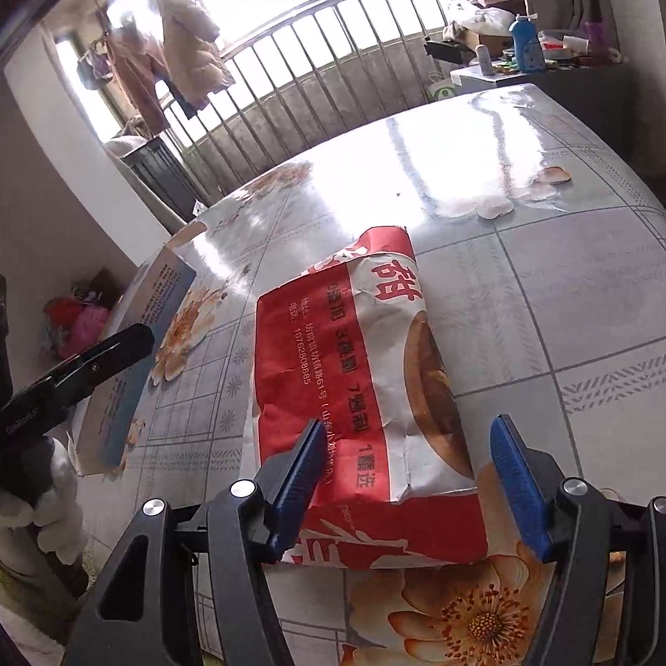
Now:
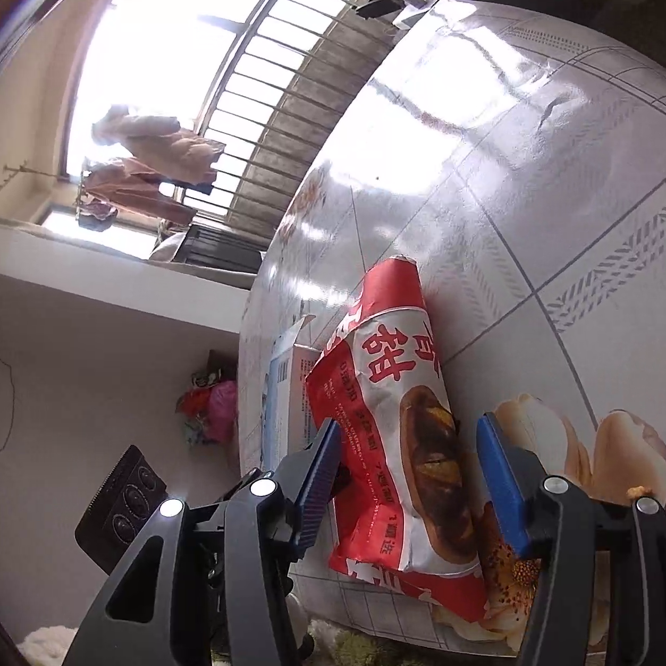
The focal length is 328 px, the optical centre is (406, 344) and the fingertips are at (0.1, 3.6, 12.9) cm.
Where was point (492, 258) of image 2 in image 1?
[516, 327]
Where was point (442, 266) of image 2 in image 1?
[458, 310]
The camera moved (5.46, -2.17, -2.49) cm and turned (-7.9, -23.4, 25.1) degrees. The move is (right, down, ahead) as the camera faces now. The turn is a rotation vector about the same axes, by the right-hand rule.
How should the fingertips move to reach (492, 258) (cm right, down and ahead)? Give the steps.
Same point in image 1: (516, 327)
Lens distortion: small
With the camera's turn undone = (516, 327) rotated by (7.9, 23.4, -25.1) degrees = (665, 177)
Disparity in x = 665 - 492 = 173 px
Pixels from centre = 665 - 406 = 259 px
Depth = (focal length × move right - pixels from centre × move ahead) / disparity = (328 × 5.46 - 259 × (-2.49)) / 173 = (1790.88 - (-644.91)) / 173 = 2435.79 / 173 = 14.1 cm
Right of the camera ≈ 3.9 cm
Down from the camera ≈ -3.9 cm
Offset = (right, down, depth) - fingertips = (3.9, -3.9, 14.1) - (0.1, 3.6, 12.9) = (3.8, -7.5, 1.2) cm
Between the fingers? no
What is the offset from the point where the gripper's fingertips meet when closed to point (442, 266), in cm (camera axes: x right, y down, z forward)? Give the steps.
Same point in image 1: (458, 310)
Lens distortion: small
With the camera's turn undone = (458, 310) rotated by (7.9, 23.4, -25.1) degrees = (578, 200)
Disparity in x = 578 - 442 = 136 px
Pixels from centre = 578 - 406 = 172 px
Depth = (focal length × move right - pixels from centre × move ahead) / disparity = (328 × 5.46 - 172 × (-2.49)) / 136 = (1790.88 - (-428.28)) / 136 = 2219.16 / 136 = 16.3 cm
Right of the camera = (x - centre x) × depth / focal length = (442 - 406) × 16.3 / 328 = 1.8 cm
Down from the camera = (y - centre y) × depth / focal length = (266 - 344) × 16.3 / 328 = -3.9 cm
Offset = (right, down, depth) - fingertips = (1.8, -3.9, 16.3) - (0.1, 3.6, 12.9) = (1.7, -7.5, 3.4) cm
Between the fingers? no
